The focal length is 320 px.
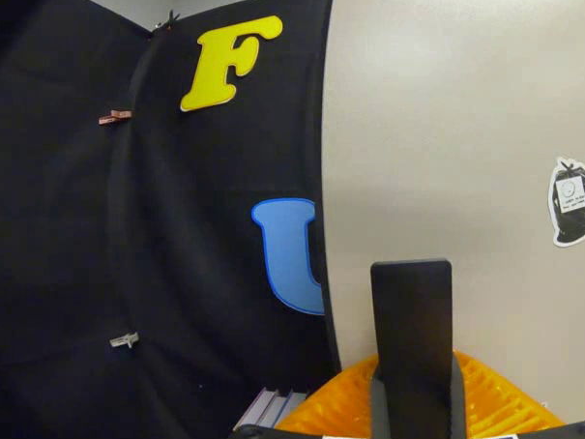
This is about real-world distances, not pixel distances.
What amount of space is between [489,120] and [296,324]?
0.714 metres

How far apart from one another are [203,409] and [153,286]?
16.66 inches

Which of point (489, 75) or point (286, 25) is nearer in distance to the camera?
point (489, 75)

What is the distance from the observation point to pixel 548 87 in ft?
0.424

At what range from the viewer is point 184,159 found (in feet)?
2.772

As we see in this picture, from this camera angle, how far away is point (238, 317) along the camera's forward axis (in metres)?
0.812

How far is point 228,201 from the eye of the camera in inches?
32.22

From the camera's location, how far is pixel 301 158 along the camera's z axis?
2.439ft

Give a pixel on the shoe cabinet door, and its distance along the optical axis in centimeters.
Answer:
(491, 107), 14.3 centimeters

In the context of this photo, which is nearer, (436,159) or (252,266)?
(436,159)

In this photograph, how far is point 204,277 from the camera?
2.811ft

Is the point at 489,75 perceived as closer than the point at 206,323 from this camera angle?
Yes

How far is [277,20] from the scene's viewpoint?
29.35 inches

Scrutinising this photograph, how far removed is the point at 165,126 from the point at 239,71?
0.272 meters

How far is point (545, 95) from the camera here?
0.429ft

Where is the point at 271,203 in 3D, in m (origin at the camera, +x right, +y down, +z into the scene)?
(-0.052, -0.042, 0.752)

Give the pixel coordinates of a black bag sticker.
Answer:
[577,200]

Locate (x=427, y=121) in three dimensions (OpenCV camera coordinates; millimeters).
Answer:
(70, -63, 154)

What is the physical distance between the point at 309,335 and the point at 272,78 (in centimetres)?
73.6
